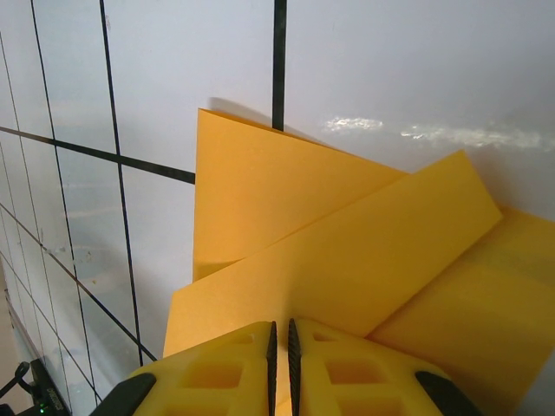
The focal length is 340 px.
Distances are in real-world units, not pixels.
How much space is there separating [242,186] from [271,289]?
3.0cm

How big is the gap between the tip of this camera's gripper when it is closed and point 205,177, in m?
0.054

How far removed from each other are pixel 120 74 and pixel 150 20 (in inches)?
1.27

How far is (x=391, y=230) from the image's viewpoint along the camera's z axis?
0.226 feet

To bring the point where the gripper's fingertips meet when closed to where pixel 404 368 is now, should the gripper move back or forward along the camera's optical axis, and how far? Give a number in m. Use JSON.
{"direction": "back", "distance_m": 0.029}

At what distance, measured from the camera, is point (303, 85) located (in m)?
0.078

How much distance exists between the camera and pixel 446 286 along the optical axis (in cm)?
6.4

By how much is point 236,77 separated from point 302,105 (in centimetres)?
2.4

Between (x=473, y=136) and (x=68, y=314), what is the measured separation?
33.2 cm

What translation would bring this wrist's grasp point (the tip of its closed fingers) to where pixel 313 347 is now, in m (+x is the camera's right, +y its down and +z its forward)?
(0.006, -0.005, -0.020)

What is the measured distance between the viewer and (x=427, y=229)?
0.064 meters

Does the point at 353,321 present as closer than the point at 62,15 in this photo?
Yes

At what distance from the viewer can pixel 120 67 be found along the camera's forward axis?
13.8cm

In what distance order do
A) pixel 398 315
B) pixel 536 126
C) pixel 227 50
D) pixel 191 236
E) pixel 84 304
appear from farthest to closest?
pixel 84 304, pixel 191 236, pixel 227 50, pixel 398 315, pixel 536 126

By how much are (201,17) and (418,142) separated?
2.88 inches

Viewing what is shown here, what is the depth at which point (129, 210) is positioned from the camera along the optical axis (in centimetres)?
15.9

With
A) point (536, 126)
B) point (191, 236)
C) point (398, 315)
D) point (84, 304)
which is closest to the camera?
point (536, 126)

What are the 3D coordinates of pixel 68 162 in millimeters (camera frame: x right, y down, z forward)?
(-129, -30, 210)

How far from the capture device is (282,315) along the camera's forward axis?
9.3 centimetres

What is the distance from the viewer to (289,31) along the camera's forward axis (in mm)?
78

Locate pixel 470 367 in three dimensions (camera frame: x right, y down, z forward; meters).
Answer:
(0.036, 0.029, 0.064)

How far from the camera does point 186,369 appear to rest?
0.066 metres

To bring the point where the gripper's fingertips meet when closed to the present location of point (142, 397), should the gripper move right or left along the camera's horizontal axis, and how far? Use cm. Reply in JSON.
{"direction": "left", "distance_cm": 2.5}

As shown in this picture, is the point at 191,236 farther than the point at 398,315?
Yes

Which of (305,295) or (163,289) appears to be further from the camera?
(163,289)

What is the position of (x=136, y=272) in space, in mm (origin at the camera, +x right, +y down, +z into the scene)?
(-69, 30, 168)

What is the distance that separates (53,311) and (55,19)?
0.900ft
